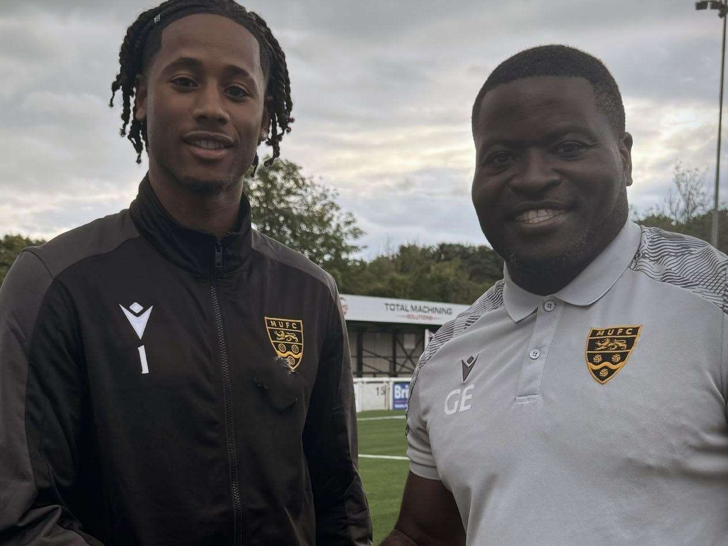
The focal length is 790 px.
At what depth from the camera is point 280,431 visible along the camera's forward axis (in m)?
2.52

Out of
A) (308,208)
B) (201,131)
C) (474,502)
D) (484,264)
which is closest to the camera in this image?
(474,502)

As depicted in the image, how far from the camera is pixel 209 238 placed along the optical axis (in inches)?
103

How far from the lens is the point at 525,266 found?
87.8 inches

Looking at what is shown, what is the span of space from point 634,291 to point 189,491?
140 centimetres

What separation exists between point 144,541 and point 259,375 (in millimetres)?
592

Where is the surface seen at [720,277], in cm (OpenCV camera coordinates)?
(86, 1, 191)

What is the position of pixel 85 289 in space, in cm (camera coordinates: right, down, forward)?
(-84, 5, 238)

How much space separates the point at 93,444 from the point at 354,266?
48.9 metres

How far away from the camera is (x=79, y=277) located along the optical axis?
238 cm

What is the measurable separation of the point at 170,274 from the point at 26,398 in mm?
584

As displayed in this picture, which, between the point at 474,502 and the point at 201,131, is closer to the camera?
the point at 474,502

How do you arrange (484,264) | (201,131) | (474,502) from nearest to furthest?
(474,502) < (201,131) < (484,264)

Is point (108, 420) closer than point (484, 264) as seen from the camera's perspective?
Yes

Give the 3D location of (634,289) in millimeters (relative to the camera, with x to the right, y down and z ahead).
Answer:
(706, 43, 2064)

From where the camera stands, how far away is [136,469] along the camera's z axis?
7.54 ft

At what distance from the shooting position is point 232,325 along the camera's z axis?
2.55m

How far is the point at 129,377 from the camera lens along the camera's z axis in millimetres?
2336

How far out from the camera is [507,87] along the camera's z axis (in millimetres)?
2207

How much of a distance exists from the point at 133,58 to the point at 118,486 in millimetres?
1456

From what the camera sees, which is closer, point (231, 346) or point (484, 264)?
point (231, 346)

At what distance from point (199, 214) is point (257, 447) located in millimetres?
786

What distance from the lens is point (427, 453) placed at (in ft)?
7.92
